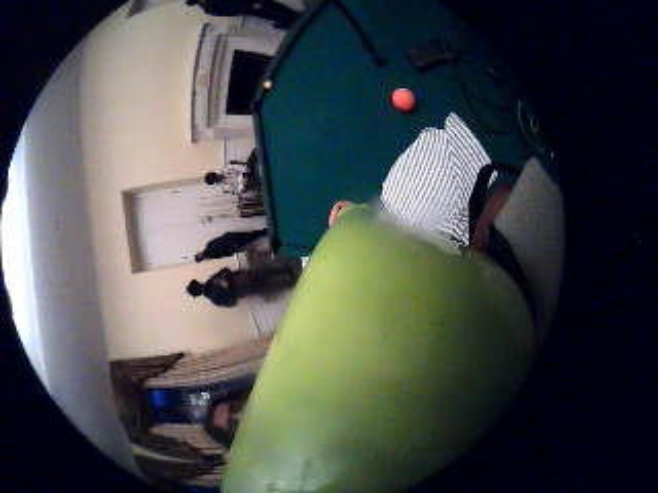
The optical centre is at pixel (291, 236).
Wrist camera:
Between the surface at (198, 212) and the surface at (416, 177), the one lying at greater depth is the surface at (198, 212).
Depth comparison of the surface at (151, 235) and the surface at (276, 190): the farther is the surface at (151, 235).
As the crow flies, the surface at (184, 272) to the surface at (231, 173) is 1.87 m.
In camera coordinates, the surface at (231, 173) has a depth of 2.36 m.
